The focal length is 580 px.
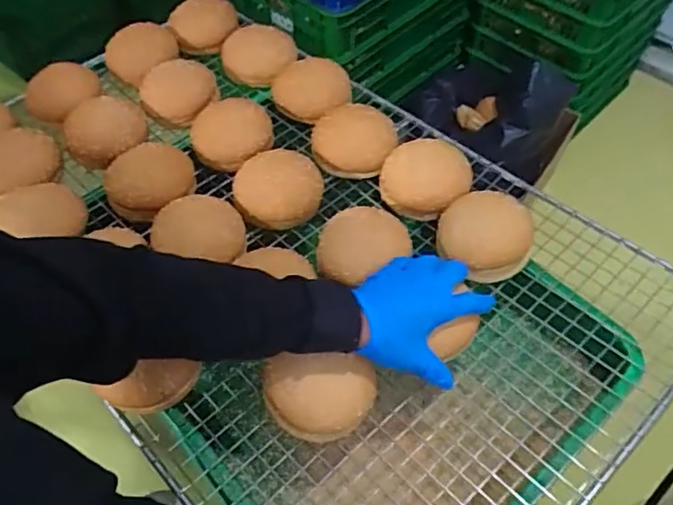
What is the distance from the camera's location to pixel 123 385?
20.91 inches

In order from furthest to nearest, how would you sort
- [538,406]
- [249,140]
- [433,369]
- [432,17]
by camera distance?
[432,17] > [249,140] > [538,406] > [433,369]

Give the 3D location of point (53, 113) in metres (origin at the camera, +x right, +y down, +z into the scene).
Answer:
(-0.391, -0.192, 0.778)

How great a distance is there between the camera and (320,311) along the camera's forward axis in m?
0.502

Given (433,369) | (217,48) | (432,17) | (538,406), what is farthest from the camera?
(432,17)

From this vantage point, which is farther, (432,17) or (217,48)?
(432,17)

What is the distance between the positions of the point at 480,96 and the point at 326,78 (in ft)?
3.156

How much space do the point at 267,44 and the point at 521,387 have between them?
1.920ft

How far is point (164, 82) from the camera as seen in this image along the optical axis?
77.7 cm

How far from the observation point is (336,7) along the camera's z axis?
1293mm

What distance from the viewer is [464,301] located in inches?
22.67

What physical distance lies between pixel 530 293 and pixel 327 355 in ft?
0.838

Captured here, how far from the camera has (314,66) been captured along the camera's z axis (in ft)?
2.686

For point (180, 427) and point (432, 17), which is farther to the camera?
point (432, 17)

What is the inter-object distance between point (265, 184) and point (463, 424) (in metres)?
0.358

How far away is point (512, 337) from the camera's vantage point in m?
0.647

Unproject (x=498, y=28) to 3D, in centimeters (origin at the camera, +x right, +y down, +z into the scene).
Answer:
(48.9, -67.7, 175.9)

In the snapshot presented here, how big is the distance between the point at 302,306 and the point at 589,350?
0.312 m

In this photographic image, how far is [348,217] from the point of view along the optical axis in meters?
0.663

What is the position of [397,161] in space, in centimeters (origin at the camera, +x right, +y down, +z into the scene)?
(7.6, -11.4, 72.9)

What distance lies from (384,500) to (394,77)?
1312 mm

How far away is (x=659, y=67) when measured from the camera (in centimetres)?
214.5
